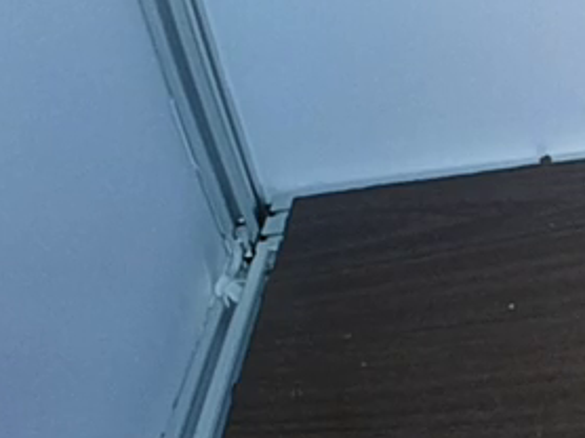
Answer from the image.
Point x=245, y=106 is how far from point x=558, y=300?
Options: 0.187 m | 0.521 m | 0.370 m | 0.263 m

0.263 m

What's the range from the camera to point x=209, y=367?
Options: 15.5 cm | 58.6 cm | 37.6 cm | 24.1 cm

37.6 cm

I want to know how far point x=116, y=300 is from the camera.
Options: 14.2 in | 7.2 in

14.2 in

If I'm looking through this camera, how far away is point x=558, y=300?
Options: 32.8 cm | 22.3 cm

32.8 cm

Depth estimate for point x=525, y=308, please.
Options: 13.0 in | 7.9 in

13.0 in

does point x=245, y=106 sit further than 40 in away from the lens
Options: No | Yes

No

